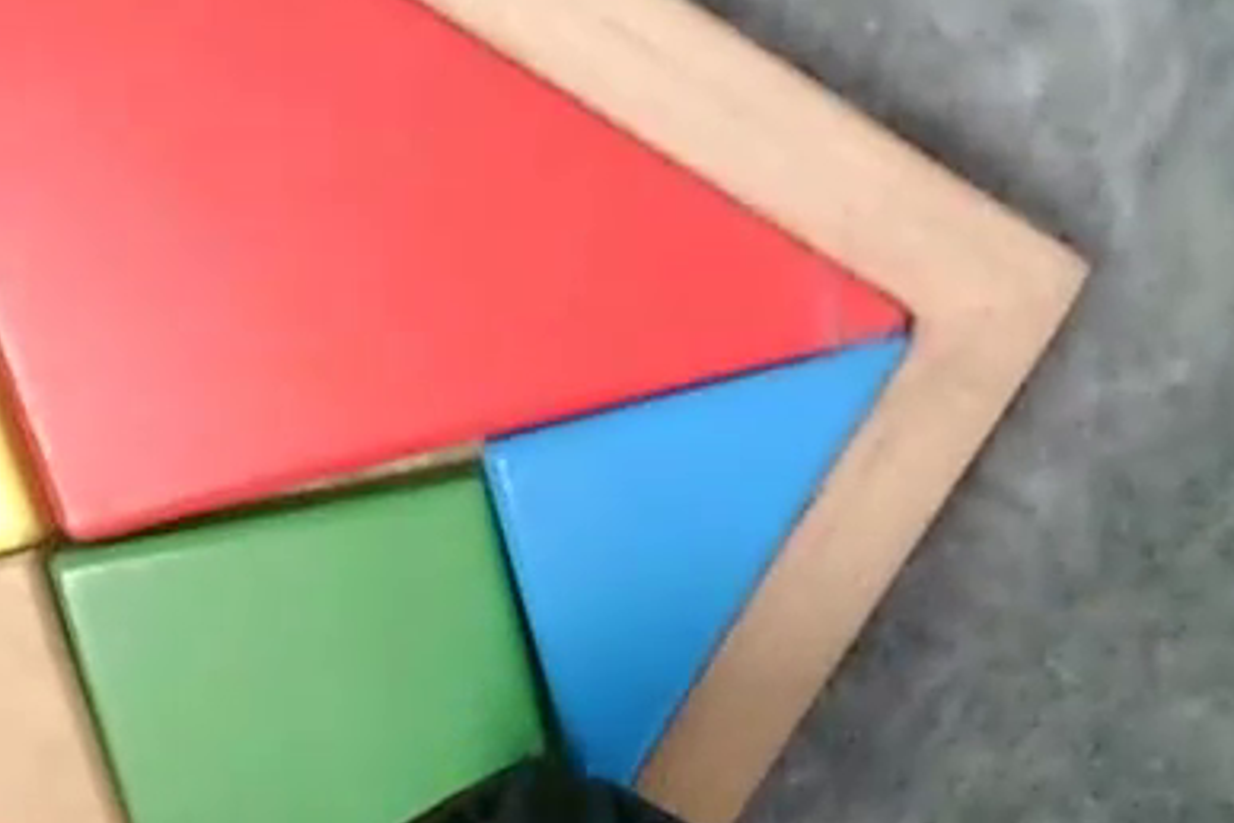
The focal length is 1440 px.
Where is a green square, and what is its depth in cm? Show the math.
Pixel: (307, 668)
Opposite edges: (111, 753), (522, 635)
Size in the image = √((522 − 111)² + (753 − 635)²) = 428 px
Actual size ≈ 3.6 cm
Depth = focal length × actual size ÷ size in the image = 1440 × 3.6 ÷ 428 = 12.1 cm
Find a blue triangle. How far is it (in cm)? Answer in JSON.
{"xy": [648, 515], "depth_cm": 11.9}
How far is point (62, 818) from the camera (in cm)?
12.6
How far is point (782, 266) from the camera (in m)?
0.11
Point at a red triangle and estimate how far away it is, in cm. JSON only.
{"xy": [288, 237], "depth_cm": 11.3}
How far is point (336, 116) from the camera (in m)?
0.11
